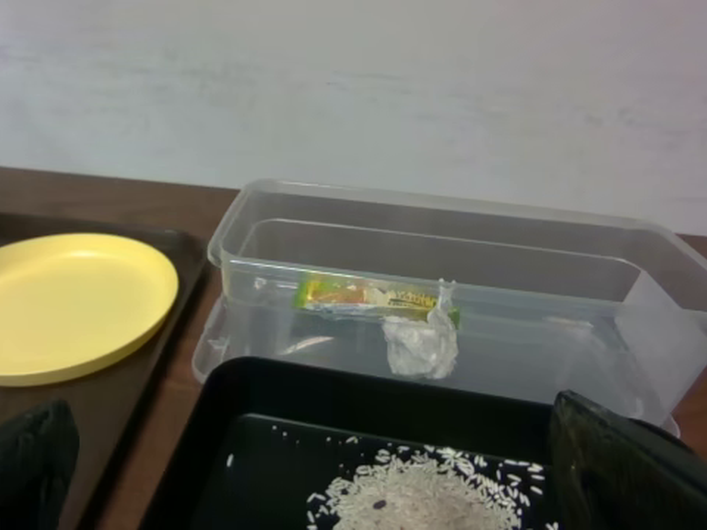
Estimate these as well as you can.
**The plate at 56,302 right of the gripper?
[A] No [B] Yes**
A

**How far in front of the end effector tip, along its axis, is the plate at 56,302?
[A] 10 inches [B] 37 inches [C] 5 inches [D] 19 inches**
A

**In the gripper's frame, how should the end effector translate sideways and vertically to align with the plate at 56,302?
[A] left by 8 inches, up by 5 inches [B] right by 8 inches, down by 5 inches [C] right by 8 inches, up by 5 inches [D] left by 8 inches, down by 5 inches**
D

